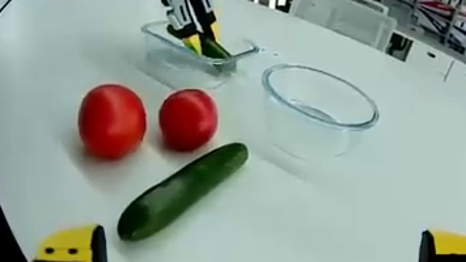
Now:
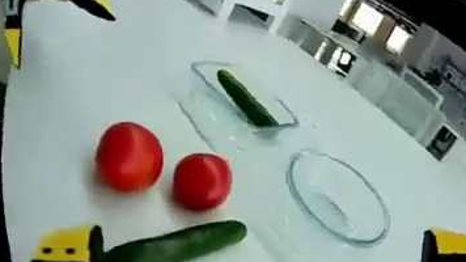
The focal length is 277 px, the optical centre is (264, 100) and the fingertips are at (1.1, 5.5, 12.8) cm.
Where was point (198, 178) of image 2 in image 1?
[185, 114]
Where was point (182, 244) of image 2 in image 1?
[191, 180]
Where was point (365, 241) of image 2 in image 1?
[362, 124]
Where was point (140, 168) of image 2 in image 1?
[126, 125]
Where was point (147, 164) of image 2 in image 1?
[131, 119]
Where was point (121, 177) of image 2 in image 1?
[110, 139]
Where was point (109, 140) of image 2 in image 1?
[88, 108]
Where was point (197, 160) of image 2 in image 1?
[178, 99]
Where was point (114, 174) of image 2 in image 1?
[102, 139]
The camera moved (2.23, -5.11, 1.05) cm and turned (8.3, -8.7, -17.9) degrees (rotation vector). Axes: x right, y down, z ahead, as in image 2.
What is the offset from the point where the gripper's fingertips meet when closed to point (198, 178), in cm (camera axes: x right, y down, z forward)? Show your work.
Same point in image 1: (185, 114)
Lens distortion: too large to triangulate
Depth ≈ 27.6 cm
Right of the camera ≈ -7.0 cm
Down from the camera ≈ 8.2 cm
Offset = (right, down, depth) − fingertips = (-7.0, 8.2, 27.6) − (1.1, 5.5, 12.8) = (-8.1, 2.7, 14.8) cm
Between the fingers? no
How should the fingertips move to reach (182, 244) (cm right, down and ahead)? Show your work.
Same point in image 1: (191, 180)
Lens distortion: too large to triangulate
Depth ≈ 21.7 cm
Right of the camera ≈ -7.4 cm
Down from the camera ≈ 13.0 cm
Offset = (right, down, depth) − fingertips = (-7.4, 13.0, 21.7) − (1.1, 5.5, 12.8) = (-8.5, 7.5, 8.9) cm
Between the fingers? no
